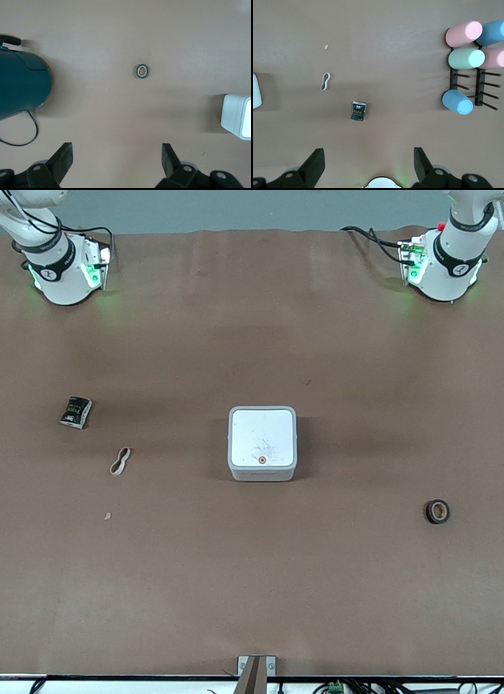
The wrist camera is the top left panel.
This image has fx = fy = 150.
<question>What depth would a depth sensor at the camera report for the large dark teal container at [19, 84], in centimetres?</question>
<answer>43.0</answer>
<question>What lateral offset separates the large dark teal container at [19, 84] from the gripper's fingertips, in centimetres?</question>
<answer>left 29.5</answer>
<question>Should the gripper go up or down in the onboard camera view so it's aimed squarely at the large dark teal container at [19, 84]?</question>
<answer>up</answer>
